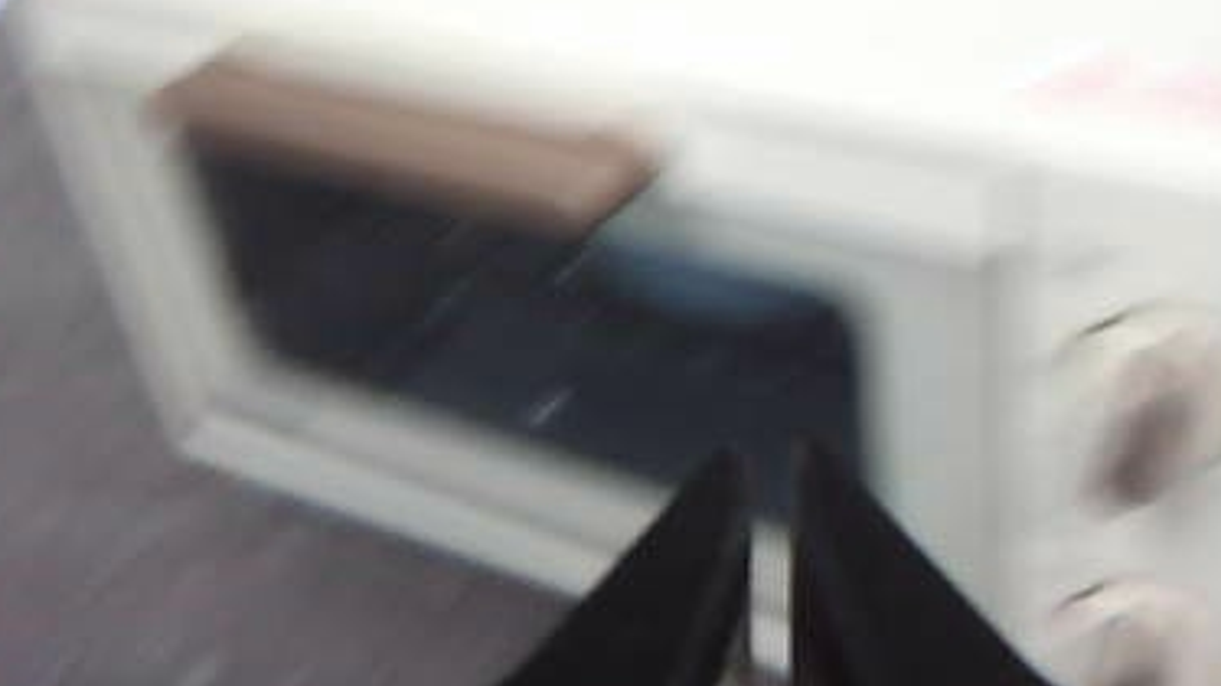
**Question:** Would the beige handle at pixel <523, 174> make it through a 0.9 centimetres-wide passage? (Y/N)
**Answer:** N

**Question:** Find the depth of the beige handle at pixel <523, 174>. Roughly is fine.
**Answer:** 31 centimetres

